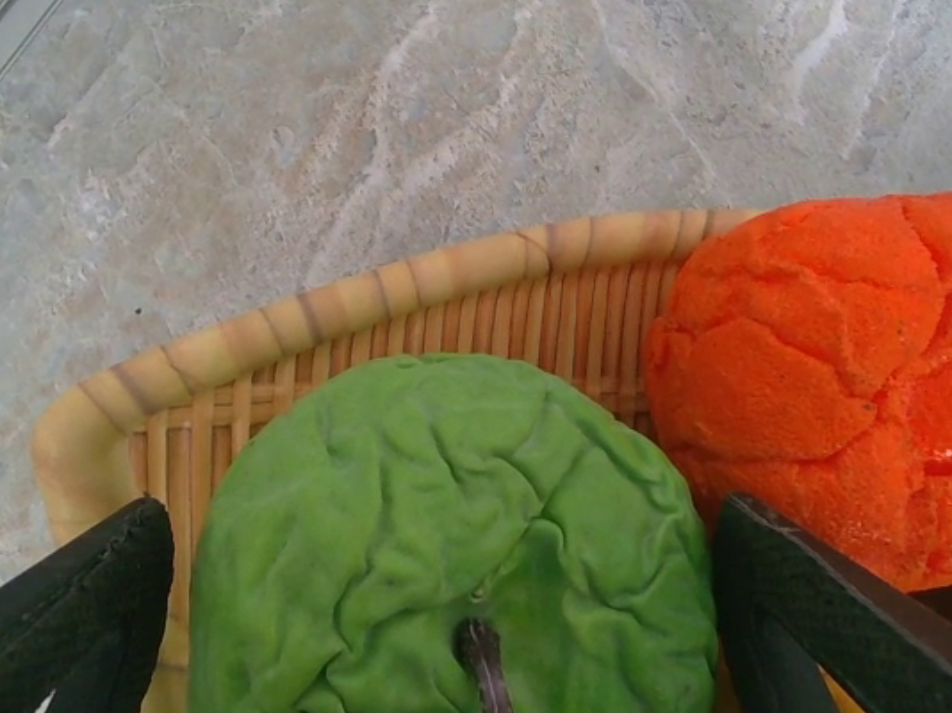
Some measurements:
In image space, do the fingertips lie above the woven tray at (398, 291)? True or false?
false
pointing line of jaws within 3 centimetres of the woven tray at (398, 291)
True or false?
true
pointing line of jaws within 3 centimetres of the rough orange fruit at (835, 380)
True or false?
false
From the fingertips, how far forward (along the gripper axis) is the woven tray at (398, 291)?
4 centimetres
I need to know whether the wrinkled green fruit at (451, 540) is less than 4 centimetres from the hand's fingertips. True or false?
true
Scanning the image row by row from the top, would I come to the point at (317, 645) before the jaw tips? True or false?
false
